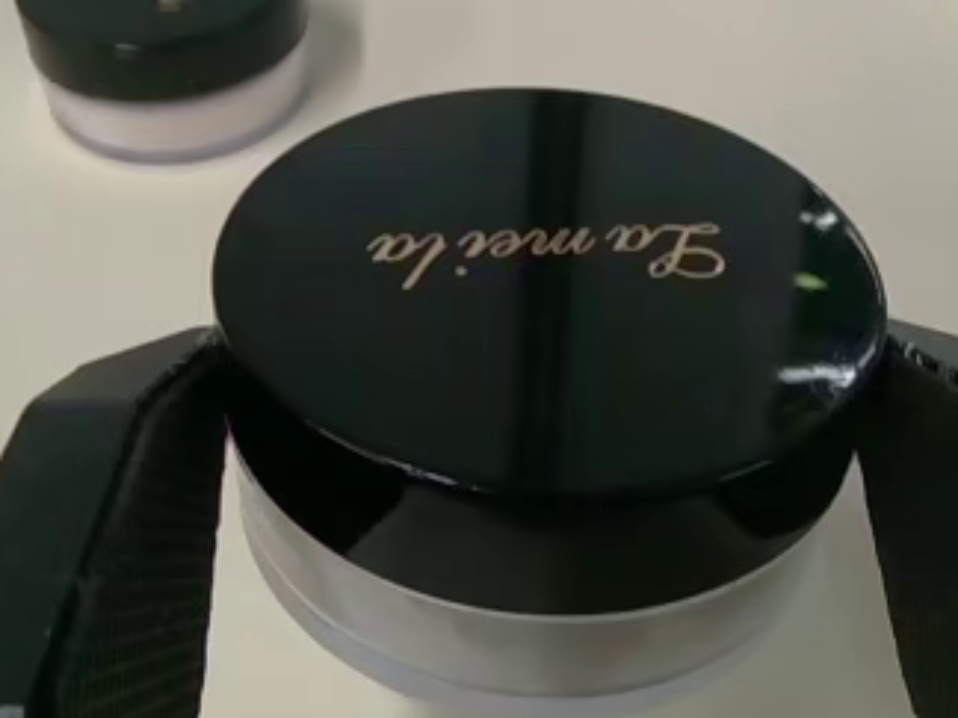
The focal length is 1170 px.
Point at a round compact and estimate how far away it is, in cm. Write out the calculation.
Location: (450, 530)
Edges: (232, 356), (852, 445)
Size in the image = √((852 - 232)² + (445 - 356)²) = 626 px
Actual size ≈ 4.3 cm
Depth = focal length · actual size / size in the image = 1170 · 4.3 / 626 = 8.0 cm
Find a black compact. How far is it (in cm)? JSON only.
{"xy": [622, 347], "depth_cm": 8.1}
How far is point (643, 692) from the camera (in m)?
0.084
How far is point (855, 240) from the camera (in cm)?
9.0
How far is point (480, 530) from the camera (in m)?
0.073
